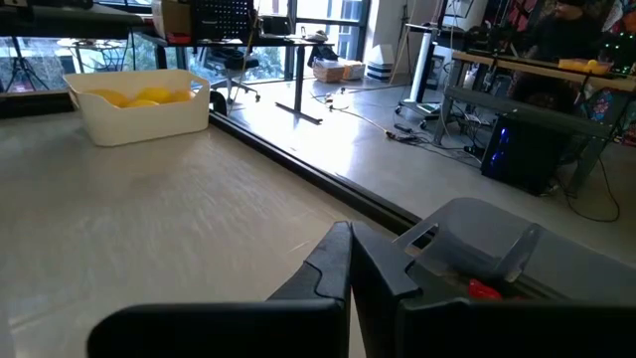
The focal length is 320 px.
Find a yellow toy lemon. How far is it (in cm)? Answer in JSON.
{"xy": [157, 94], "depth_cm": 58.4}
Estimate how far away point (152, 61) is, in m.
2.730
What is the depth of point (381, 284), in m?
0.070
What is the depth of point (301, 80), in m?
3.434
